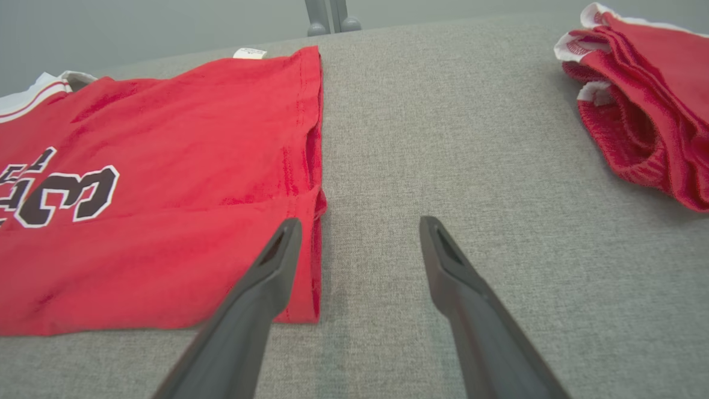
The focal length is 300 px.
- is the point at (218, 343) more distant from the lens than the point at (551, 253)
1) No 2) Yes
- 1)
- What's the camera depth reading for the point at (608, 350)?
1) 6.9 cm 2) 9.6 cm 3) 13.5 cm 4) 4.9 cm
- 3)
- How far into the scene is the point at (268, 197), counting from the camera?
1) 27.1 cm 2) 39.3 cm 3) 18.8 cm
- 3)
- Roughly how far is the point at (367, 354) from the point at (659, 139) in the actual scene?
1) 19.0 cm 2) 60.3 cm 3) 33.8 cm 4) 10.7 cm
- 1)
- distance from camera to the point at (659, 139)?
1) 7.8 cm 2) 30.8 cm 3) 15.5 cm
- 3)
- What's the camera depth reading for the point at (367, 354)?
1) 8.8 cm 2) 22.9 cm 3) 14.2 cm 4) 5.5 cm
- 3)
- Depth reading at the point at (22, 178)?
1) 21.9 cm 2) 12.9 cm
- 1)
